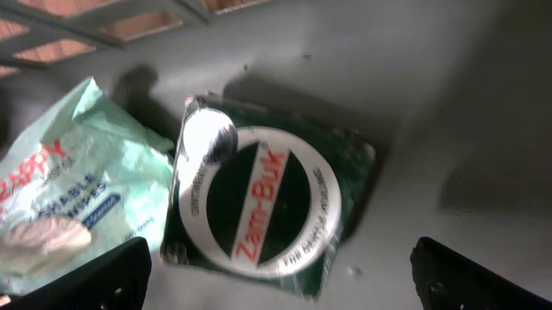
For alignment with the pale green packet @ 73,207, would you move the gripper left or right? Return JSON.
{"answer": "left"}
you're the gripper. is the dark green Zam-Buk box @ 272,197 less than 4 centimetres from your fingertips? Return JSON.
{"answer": true}
